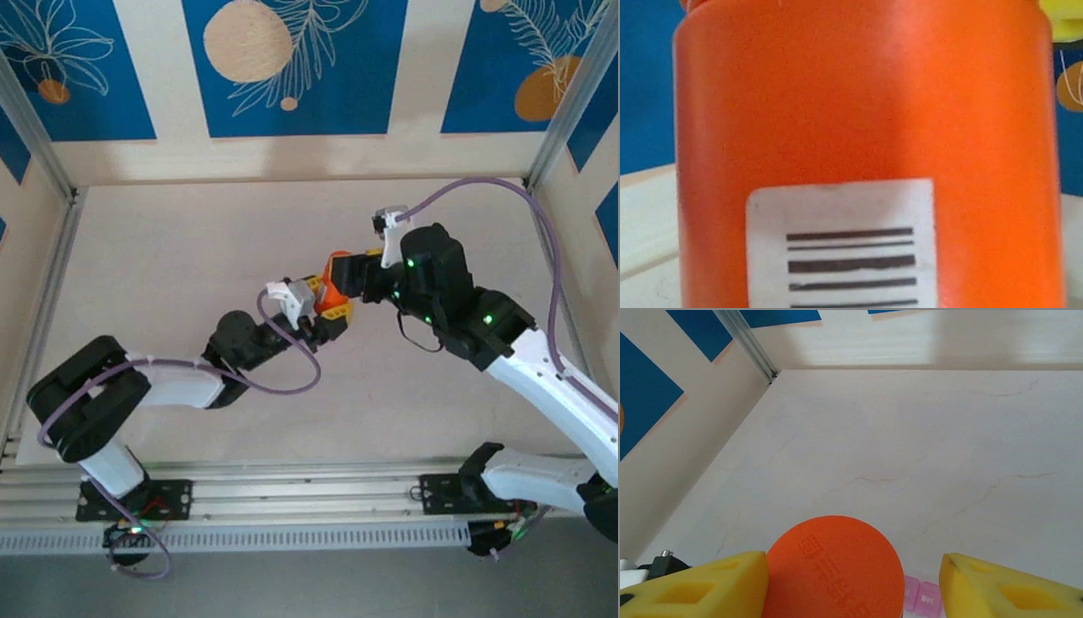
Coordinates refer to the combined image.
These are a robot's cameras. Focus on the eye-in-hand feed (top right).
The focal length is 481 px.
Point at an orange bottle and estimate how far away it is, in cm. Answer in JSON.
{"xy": [861, 130], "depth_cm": 5.1}
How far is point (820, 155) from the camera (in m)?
0.052
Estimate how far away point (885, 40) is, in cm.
5.1
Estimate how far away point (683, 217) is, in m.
0.062
